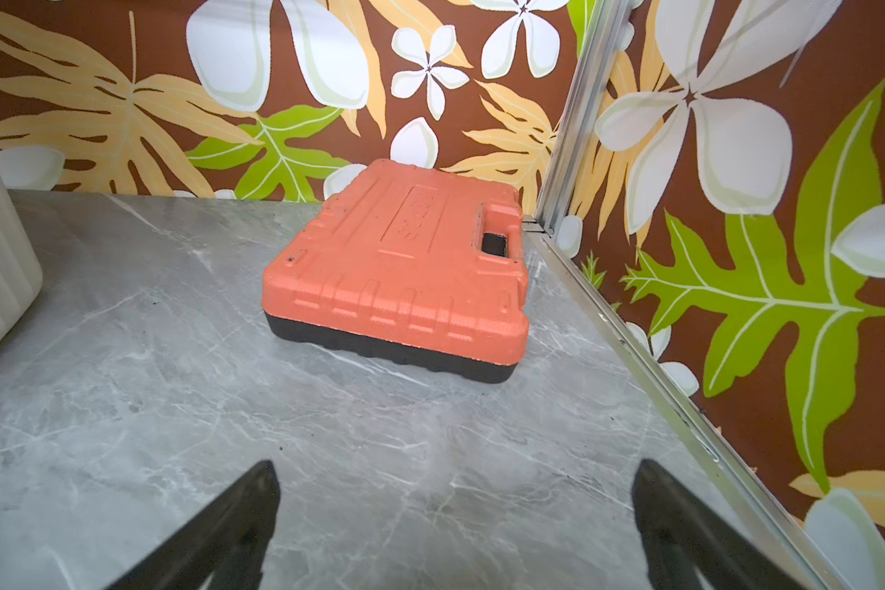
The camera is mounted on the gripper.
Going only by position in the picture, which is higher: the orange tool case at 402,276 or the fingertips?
the orange tool case at 402,276
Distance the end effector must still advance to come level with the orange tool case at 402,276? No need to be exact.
17 cm
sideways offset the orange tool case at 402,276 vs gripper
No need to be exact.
4 cm to the left
